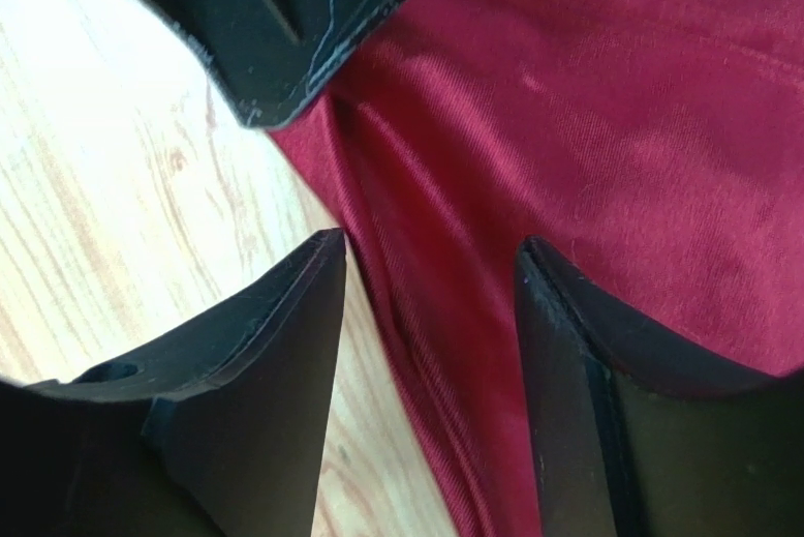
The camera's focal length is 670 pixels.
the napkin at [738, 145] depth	18 centimetres
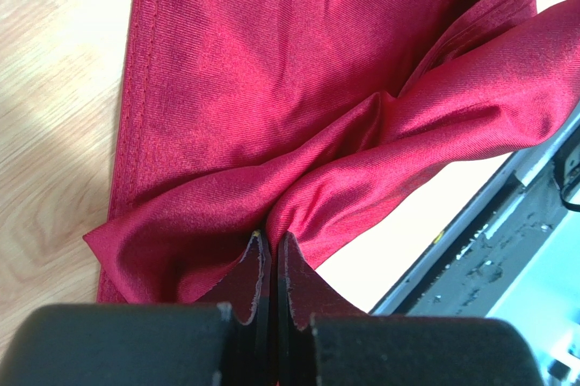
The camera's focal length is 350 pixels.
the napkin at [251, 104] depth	13 centimetres
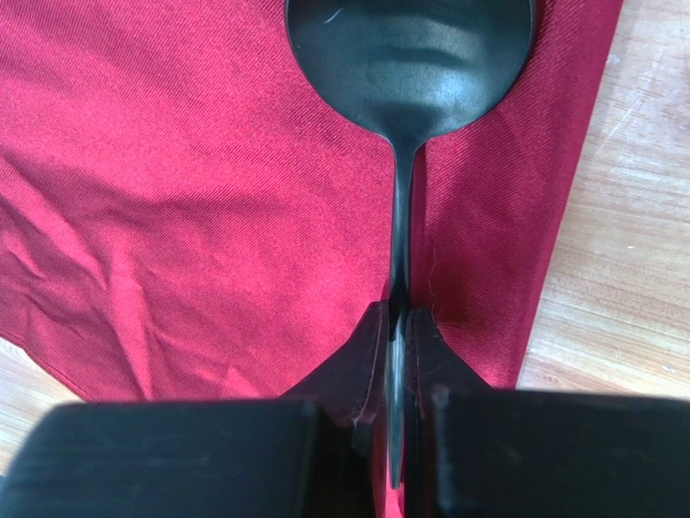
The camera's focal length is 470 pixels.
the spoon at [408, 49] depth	10 centimetres
